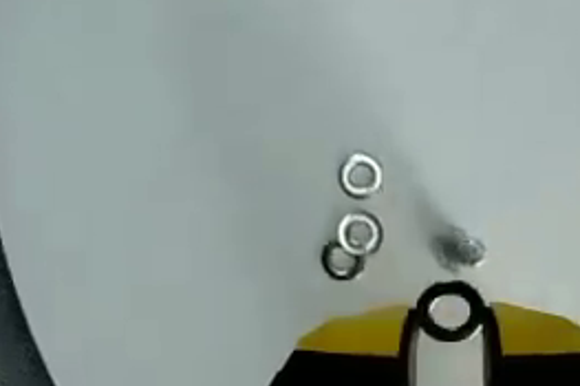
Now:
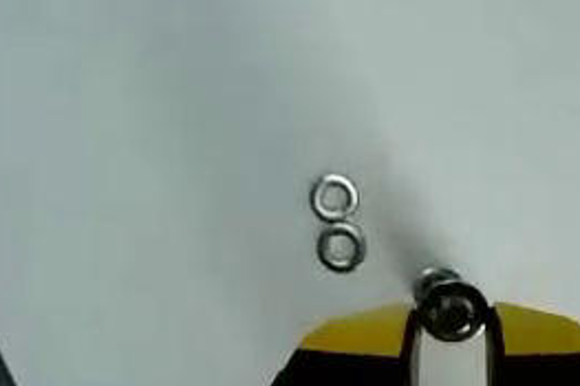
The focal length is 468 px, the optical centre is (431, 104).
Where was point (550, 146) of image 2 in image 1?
[558, 158]
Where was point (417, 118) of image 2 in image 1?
[440, 121]
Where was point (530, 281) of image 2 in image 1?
[538, 283]
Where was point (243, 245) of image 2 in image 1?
[268, 223]
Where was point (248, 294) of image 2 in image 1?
[267, 268]
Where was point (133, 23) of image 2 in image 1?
[180, 7]
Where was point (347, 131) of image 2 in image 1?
[375, 127]
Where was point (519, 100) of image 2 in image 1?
[534, 113]
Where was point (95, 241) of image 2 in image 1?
[125, 207]
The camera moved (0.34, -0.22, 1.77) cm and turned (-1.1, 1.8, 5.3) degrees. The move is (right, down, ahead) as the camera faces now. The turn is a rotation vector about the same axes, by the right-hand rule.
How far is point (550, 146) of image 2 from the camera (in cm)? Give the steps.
Same point in image 1: (558, 158)
Lens distortion: small
With the camera's turn undone = (558, 158) rotated by (1.1, -1.8, -5.3) degrees = (546, 137)
Shift in y = 137 - 146 = -9 px, too small to triangulate
Depth by eye ≈ 18.8 cm
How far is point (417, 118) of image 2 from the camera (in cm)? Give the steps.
Same point in image 1: (440, 121)
Lens distortion: small
With the camera's turn undone = (440, 121) rotated by (1.1, -1.8, -5.3) degrees = (426, 112)
Shift in x = 426 - 417 = 9 px, too small to triangulate
Depth by eye ≈ 18.7 cm
